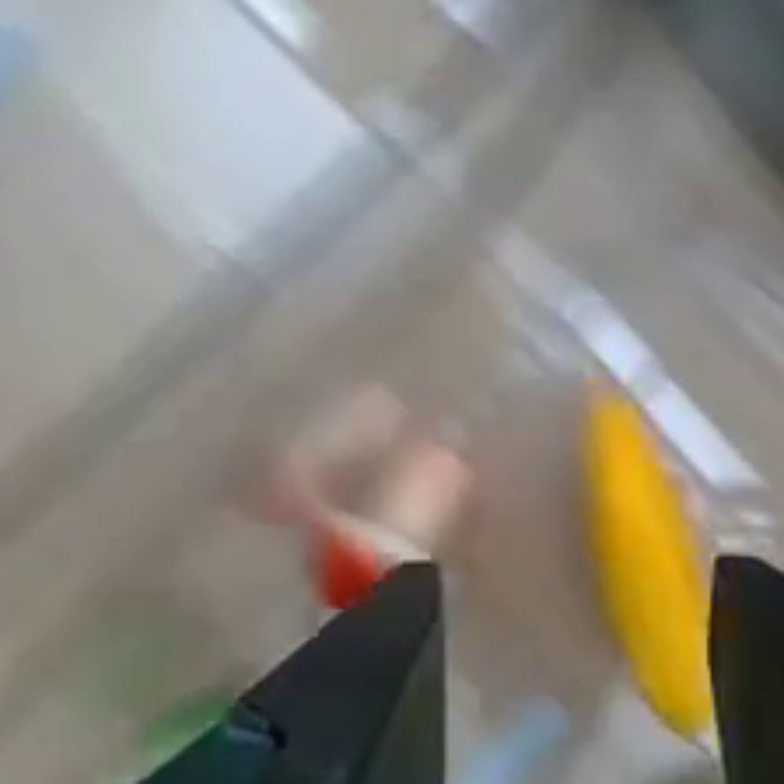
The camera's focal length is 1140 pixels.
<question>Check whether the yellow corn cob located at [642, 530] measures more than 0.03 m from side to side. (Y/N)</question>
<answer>N.</answer>
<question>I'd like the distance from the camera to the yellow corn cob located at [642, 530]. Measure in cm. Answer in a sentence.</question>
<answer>The estimated depth of the yellow corn cob located at [642, 530] from the camera is 20.7 cm.</answer>
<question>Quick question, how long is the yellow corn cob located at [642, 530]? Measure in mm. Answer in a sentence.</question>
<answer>From one end to the other, the yellow corn cob located at [642, 530] is roughly 66 mm.</answer>
